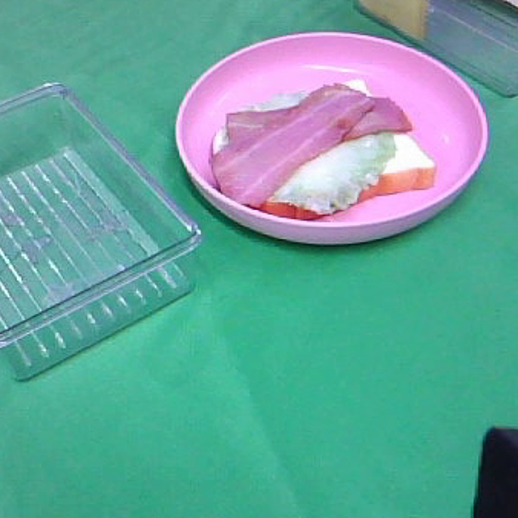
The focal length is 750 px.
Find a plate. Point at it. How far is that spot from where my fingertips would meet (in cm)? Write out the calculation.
Where the fingertips would meet: at (221, 485), depth ~ 12.1 cm
Plate: at (445, 112), depth ~ 54.3 cm
Forward = object depth - fingertip depth = 54.3 - 12.1 = 42.2 cm
Right of the fingertips ~ 15.9 cm
Down from the fingertips ~ -15.6 cm
Distance = sqrt(forward**2 + right**2 + down**2) = sqrt(42.2**2 + 15.9**2 + (-15.6)**2) = 47.7 cm
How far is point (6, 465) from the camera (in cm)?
39.6
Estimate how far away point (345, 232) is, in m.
0.461
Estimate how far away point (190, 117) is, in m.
0.539
